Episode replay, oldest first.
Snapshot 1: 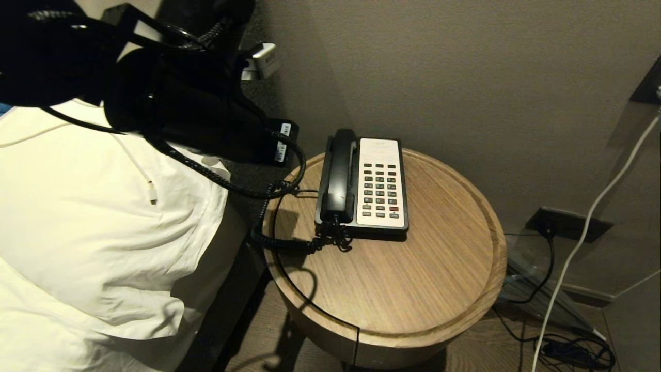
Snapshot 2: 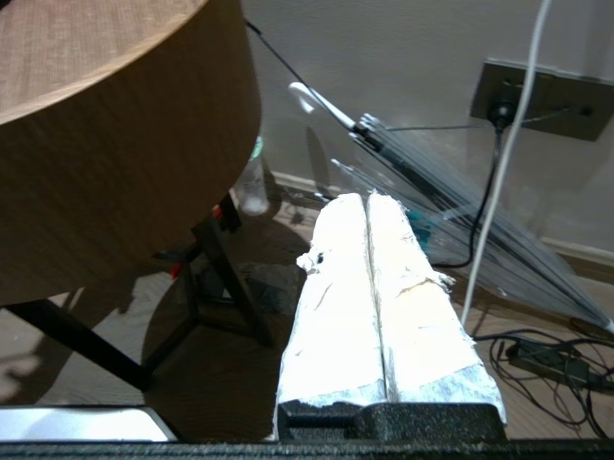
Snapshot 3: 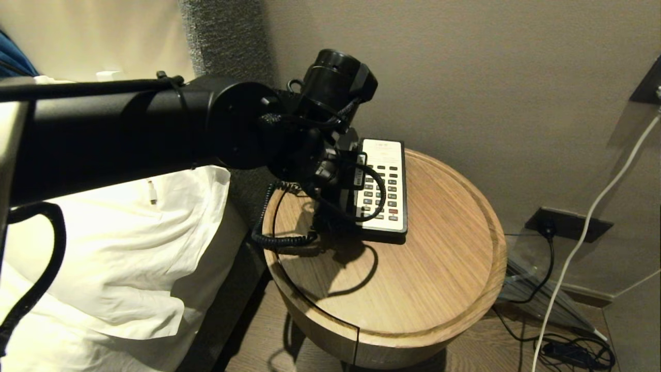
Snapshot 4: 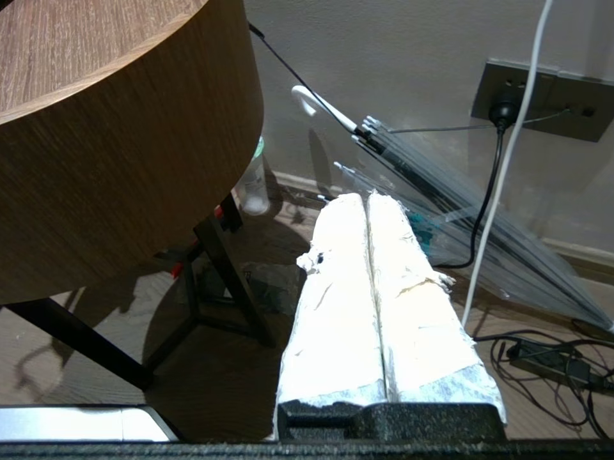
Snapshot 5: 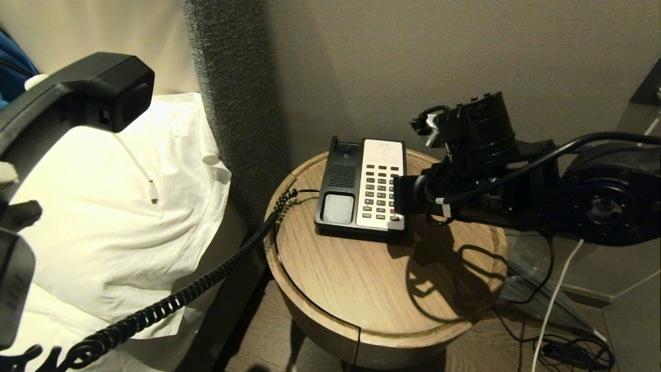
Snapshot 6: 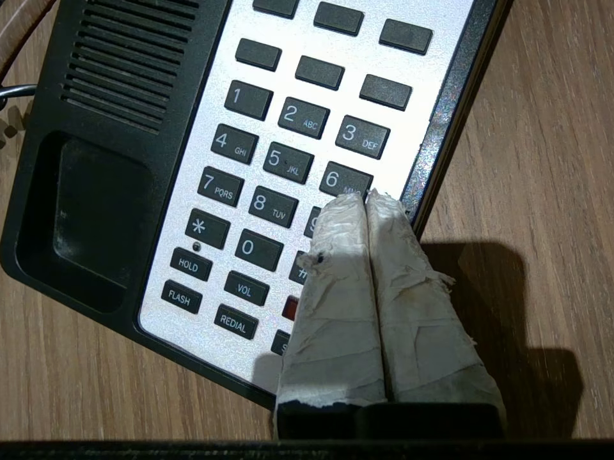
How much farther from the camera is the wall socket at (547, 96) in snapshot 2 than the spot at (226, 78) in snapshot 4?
20.2cm
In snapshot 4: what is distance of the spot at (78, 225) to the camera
29.5cm
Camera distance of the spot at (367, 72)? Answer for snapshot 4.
61.2cm
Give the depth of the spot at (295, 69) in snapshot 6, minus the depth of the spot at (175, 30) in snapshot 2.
-14.2cm
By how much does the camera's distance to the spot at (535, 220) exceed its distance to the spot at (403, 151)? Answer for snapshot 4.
9.4cm
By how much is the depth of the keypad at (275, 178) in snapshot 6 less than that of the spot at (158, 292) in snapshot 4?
72.5cm
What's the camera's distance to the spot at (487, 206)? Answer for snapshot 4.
57.7cm
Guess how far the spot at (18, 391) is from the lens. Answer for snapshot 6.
19.1cm
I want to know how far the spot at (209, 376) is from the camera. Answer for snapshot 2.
73.5cm
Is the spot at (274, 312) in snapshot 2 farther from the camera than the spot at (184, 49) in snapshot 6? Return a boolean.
true
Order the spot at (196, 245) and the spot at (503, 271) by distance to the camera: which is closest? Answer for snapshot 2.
the spot at (503, 271)
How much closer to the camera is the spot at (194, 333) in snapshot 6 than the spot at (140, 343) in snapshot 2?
66.5cm
